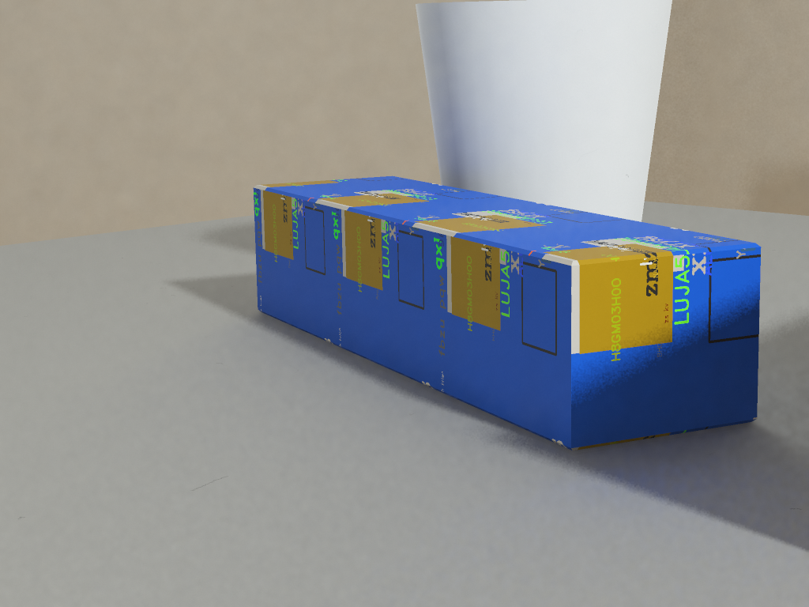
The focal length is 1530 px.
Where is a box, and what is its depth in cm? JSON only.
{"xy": [520, 304], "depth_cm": 31.5}
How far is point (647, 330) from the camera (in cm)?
30.6
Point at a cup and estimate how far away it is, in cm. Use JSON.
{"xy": [547, 98], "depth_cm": 42.9}
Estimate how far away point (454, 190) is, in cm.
42.6
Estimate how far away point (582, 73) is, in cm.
42.7
